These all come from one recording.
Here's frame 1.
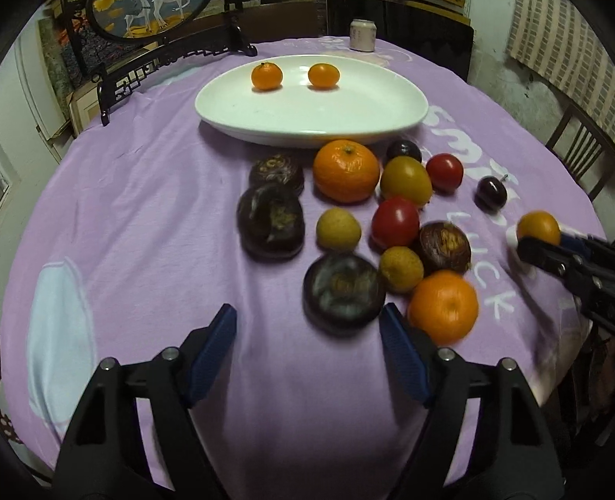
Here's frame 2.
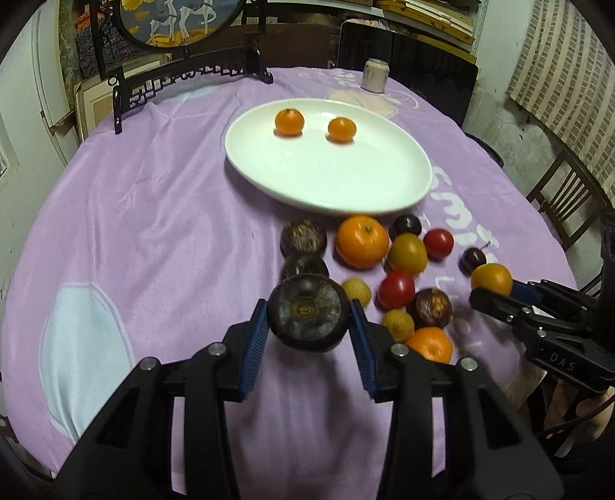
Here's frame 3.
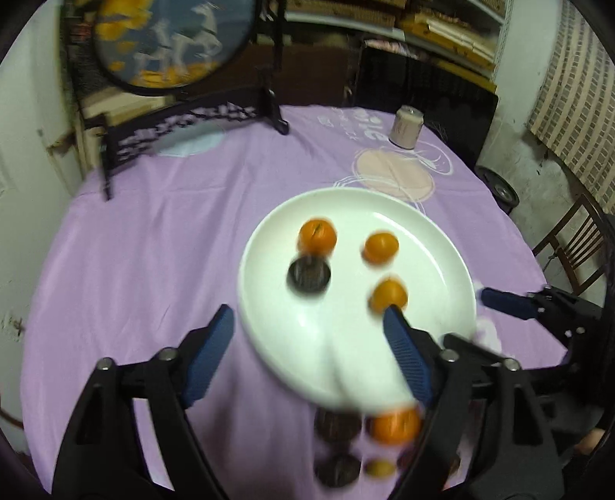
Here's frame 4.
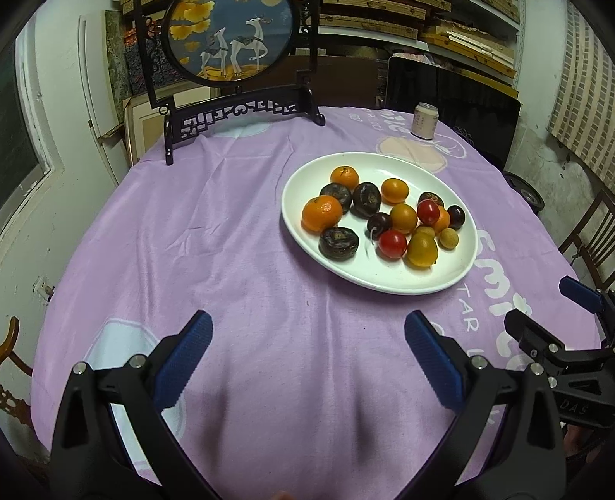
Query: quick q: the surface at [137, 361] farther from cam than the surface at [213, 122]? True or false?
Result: False
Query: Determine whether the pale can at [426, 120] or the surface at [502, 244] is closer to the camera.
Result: The surface at [502, 244]
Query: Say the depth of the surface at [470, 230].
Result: Roughly 25.8 centimeters
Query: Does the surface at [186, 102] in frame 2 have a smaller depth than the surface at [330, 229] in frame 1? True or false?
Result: False
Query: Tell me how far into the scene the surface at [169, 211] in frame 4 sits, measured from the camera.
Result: Roughly 31.0 centimeters
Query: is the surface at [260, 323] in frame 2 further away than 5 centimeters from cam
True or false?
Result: True
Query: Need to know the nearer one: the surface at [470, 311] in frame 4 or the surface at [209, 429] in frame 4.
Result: The surface at [209, 429] in frame 4
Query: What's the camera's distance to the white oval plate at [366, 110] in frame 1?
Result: Roughly 22.2 centimeters
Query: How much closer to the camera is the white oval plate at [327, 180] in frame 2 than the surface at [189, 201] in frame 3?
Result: 4.9 centimeters
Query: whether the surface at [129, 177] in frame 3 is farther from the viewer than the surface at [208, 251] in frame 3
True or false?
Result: True
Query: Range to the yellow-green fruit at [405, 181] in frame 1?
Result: Roughly 13.6 centimeters
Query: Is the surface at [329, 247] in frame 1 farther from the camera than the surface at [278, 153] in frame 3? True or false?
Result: False
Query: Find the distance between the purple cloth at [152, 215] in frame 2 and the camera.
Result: Roughly 20.7 centimeters
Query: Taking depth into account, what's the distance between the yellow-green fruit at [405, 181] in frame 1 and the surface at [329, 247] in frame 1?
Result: Roughly 6.4 centimeters
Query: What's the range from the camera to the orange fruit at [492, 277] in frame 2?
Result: Roughly 13.9 centimeters
